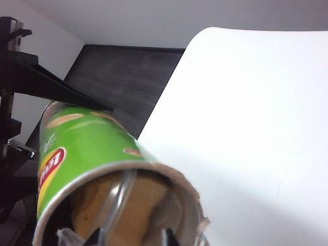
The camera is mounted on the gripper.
Q: How much distance separates the camera from the orange-yellow chips at (x=131, y=216)?
A) 12.7 cm
B) 6.5 cm
A: A
Q: How much distance separates the camera from the spot at pixel (x=153, y=144)?
A) 245.5 cm
B) 58.9 cm
C) 120.3 cm
D) 501.2 cm
A: B
Q: How much distance separates the camera from the spot at pixel (x=286, y=106)?
A) 9.2 cm
B) 41.0 cm
C) 15.2 cm
D) 24.9 cm
A: B
